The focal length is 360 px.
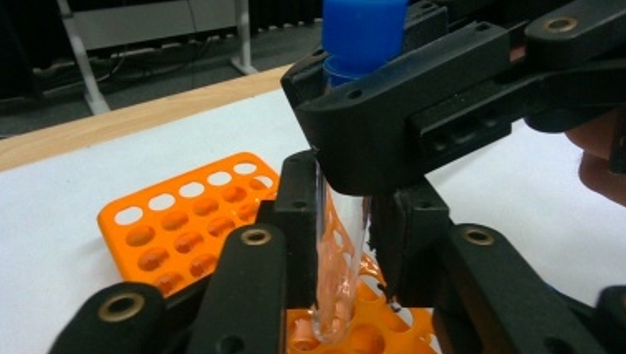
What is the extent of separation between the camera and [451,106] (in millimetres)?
69

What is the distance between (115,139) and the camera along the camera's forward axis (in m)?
0.383

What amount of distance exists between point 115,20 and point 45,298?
5.263ft

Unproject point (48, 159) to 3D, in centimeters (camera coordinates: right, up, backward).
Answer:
(-26.1, 1.7, -35.1)

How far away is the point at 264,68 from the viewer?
202.8 cm

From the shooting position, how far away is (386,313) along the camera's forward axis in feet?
0.655

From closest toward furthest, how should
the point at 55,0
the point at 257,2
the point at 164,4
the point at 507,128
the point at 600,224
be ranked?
the point at 507,128, the point at 600,224, the point at 55,0, the point at 164,4, the point at 257,2

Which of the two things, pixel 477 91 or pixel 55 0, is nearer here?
pixel 477 91

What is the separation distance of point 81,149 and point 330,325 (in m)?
0.361

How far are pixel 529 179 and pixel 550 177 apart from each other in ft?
0.089

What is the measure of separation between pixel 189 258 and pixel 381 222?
0.163 metres

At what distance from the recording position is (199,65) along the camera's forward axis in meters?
2.008

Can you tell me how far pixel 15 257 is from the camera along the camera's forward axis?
10.43 inches

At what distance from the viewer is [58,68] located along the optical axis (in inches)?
72.77

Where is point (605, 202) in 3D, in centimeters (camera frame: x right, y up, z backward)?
(29.0, -2.5, -35.6)

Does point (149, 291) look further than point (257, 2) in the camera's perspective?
No

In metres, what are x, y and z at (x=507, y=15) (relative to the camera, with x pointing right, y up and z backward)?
(0.056, 0.047, -0.102)

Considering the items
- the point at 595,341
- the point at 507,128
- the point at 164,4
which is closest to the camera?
the point at 595,341

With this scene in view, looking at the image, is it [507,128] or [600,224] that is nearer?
[507,128]

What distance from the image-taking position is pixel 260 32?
7.998ft

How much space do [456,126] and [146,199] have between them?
0.772 ft

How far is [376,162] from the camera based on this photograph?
0.074m

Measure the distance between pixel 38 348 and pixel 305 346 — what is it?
16.7cm
